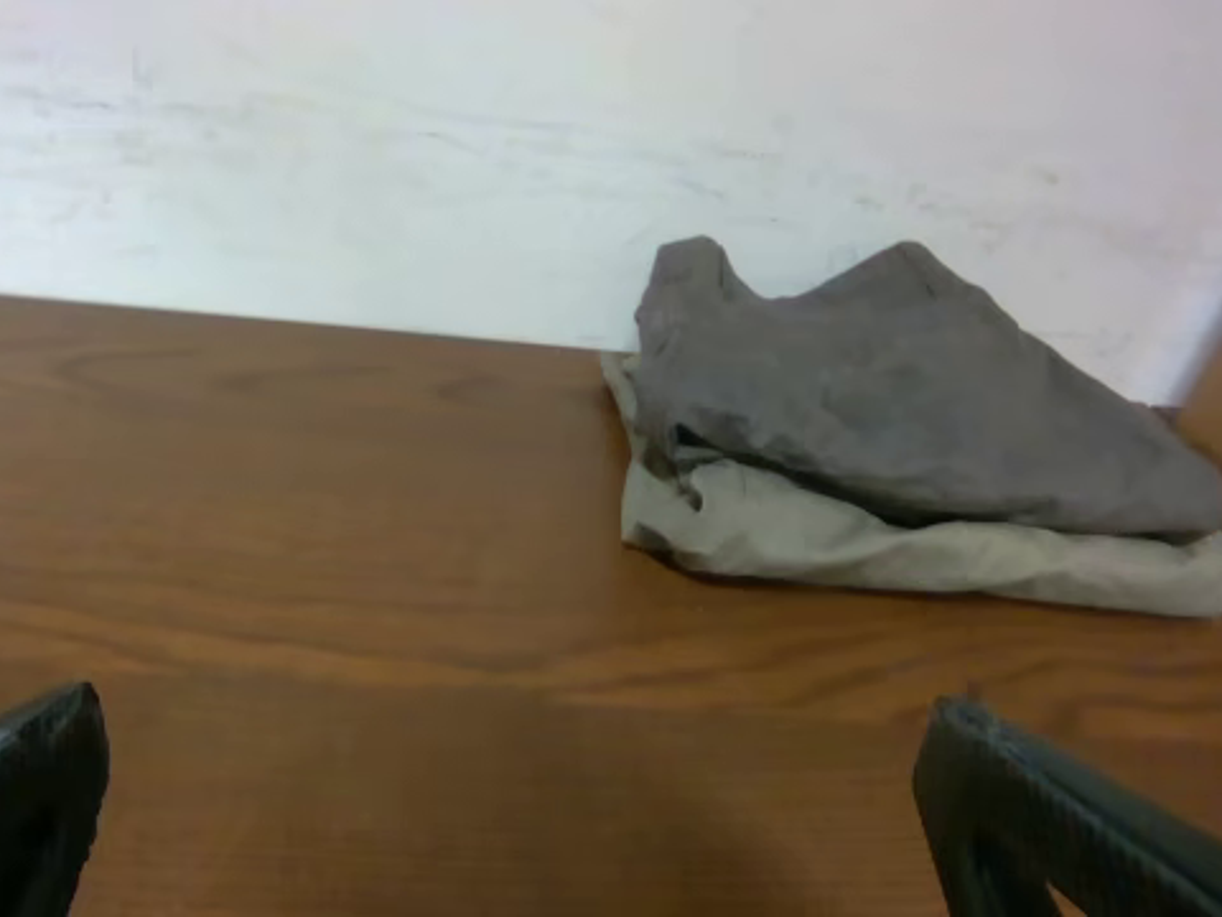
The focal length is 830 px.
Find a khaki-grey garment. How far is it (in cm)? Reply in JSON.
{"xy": [719, 513], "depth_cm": 36.1}
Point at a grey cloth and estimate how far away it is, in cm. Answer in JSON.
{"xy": [871, 385], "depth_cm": 44.5}
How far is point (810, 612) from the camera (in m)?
0.383
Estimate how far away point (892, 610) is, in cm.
39.1
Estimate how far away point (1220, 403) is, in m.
0.599
